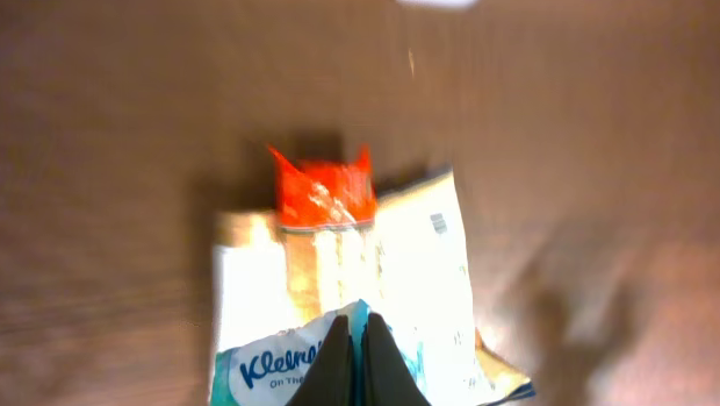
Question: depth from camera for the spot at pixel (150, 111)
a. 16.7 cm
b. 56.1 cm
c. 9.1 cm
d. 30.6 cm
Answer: d

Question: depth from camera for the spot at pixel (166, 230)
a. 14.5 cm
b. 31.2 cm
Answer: b

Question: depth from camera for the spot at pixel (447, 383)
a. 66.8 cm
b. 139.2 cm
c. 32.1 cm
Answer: c

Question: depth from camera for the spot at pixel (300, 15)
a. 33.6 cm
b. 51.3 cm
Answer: a

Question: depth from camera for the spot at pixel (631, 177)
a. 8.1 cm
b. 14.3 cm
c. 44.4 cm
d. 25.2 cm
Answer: c

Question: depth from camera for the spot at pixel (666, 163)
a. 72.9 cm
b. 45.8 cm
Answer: b

